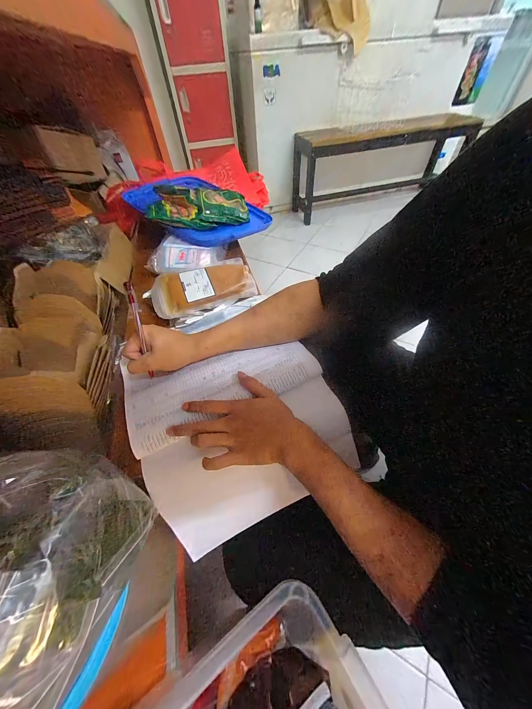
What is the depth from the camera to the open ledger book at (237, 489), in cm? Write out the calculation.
Edges: (141, 471), (322, 370)
Physical size across the view ~ 31.2 cm
Apparent size = sqrt((322 - 141)**2 + (471 - 370)**2) = 207 px
Focal length ~ 240 px
Depth = focal length * physical size / apparent size = 240 * 31.2 / 207 = 36.2 cm
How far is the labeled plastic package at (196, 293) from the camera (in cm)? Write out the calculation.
Edges: (151, 302), (251, 274)
Physical size across the view ~ 22.6 cm
Apparent size = sqrt((251 - 151)**2 + (302 - 274)**2) = 104 px
Depth = focal length * physical size / apparent size = 240 * 22.6 / 104 = 52.2 cm
